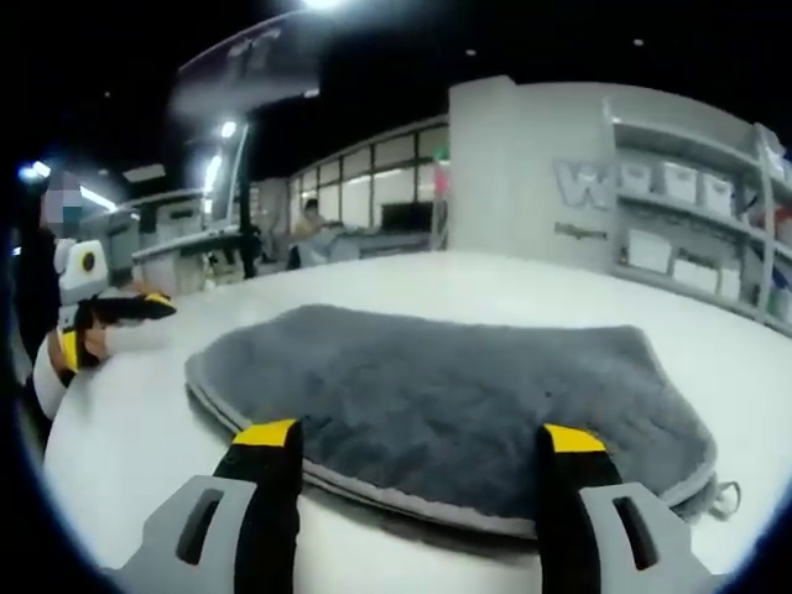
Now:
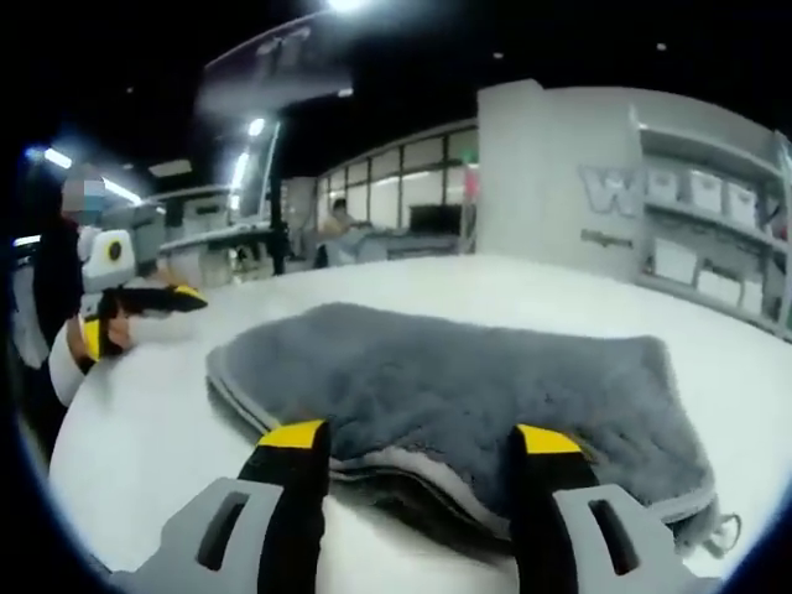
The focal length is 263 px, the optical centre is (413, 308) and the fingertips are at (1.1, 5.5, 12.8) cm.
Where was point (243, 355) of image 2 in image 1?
[218, 361]
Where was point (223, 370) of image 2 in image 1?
[201, 377]
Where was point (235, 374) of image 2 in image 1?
[212, 380]
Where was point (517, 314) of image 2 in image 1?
[495, 311]
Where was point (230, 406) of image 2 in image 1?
[210, 412]
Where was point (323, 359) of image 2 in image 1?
[300, 362]
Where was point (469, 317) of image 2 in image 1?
[447, 315]
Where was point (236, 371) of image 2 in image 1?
[213, 377]
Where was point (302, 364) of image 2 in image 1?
[279, 368]
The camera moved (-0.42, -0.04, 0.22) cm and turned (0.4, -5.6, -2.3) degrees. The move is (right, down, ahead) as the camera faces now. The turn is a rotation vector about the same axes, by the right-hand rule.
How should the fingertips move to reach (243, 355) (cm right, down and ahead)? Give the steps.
Match in image 1: (218, 361)
Lens distortion: too large to triangulate
Depth by eye ≈ 14.9 cm
Right of the camera ≈ -11.6 cm
Down from the camera ≈ 3.2 cm
Offset = (right, down, depth) − fingertips = (-11.6, 3.2, 14.9) − (1.1, 5.5, 12.8) = (-12.7, -2.3, 2.1) cm
Between the fingers? no
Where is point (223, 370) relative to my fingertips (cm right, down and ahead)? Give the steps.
Match in image 1: (201, 377)
Lens distortion: too large to triangulate
Depth by eye ≈ 13.7 cm
Right of the camera ≈ -12.6 cm
Down from the camera ≈ 4.2 cm
Offset = (right, down, depth) − fingertips = (-12.6, 4.2, 13.7) − (1.1, 5.5, 12.8) = (-13.7, -1.3, 0.9) cm
Between the fingers? no
